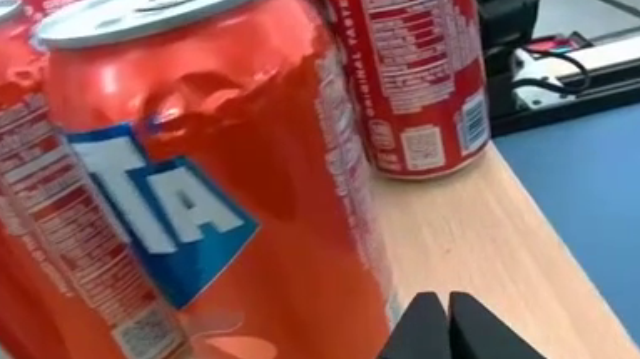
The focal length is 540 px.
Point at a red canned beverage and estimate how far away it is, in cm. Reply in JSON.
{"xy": [201, 106], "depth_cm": 10.0}
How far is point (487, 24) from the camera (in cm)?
52.5
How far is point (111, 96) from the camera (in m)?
0.100
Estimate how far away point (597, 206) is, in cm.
45.9
